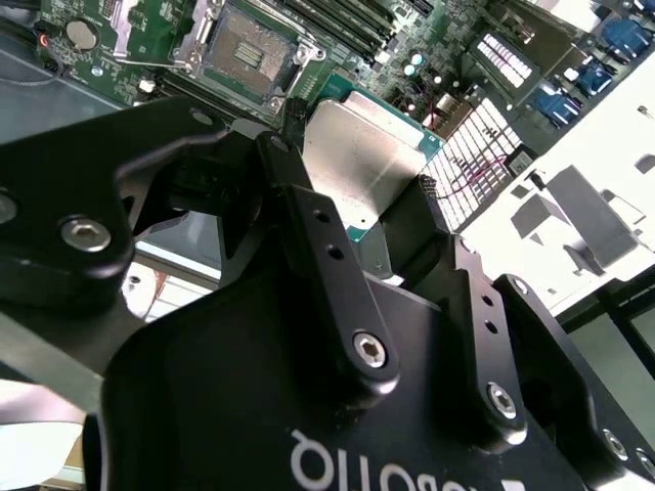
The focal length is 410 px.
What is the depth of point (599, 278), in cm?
51.6
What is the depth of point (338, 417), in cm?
6.5
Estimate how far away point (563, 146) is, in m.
0.204
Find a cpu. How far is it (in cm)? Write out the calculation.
Pixel: (364, 165)
Endpoints: (314, 111), (402, 191)
Apparent size = √((402 - 314)² + (191 - 111)²) = 119 px
Physical size ≈ 4.6 cm
Depth = focal length · physical size / apparent size = 410 · 4.6 / 119 = 15.8 cm
